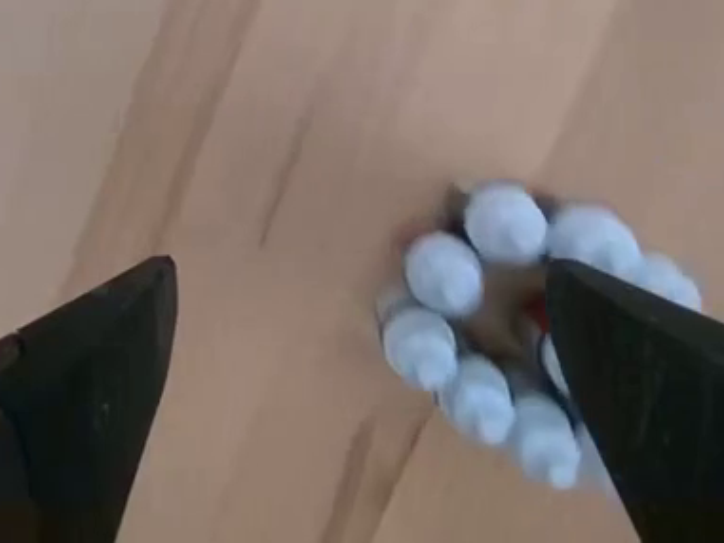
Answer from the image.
Cropping in from just one edge, from which edge, top or bottom, would the white cylinder at (502,217) survive longer than the tiny white-capped bottle at (477,397)?
Bottom.

Is the right half of the image free of the white cylinder at (502,217)?
No.

If someone blew on the white cylinder at (502,217) from the side facing away from the middle of the photo, which way would it drift in the image, left or right?
Left.

